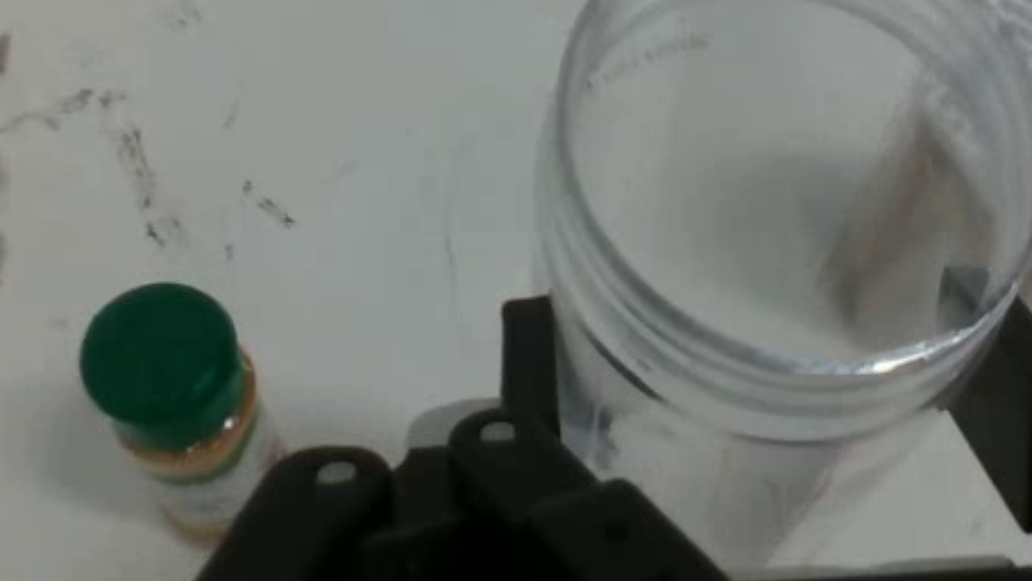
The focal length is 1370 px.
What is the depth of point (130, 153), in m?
0.477
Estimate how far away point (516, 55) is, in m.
0.502
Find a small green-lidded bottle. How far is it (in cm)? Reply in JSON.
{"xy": [166, 371], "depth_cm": 32.7}
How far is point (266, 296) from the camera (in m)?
0.449
